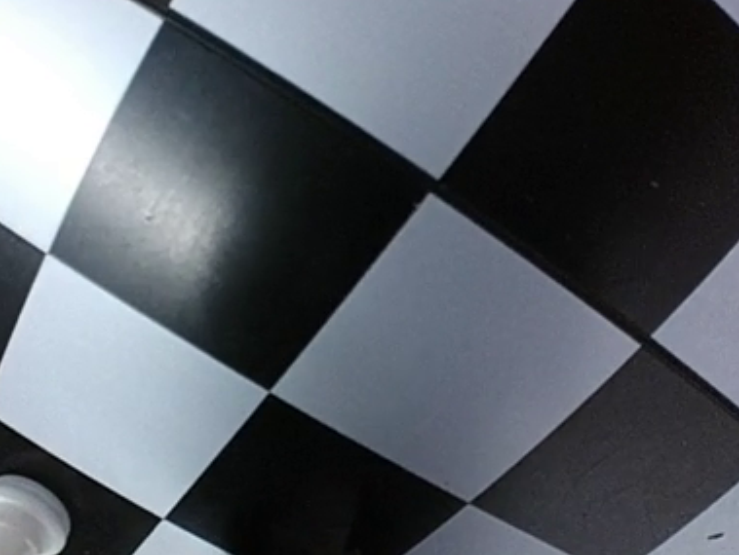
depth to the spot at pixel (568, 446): 0.081 m
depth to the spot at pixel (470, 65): 0.061 m
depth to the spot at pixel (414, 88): 0.062 m
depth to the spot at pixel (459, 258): 0.070 m
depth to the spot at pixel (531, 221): 0.068 m
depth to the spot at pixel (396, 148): 0.065 m
